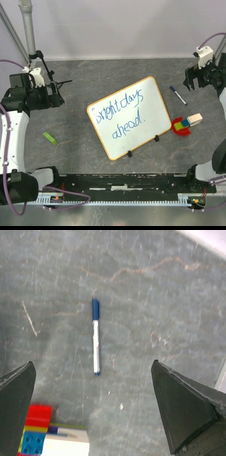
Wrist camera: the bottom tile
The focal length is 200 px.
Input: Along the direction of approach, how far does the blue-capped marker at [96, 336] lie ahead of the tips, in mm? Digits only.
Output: 167
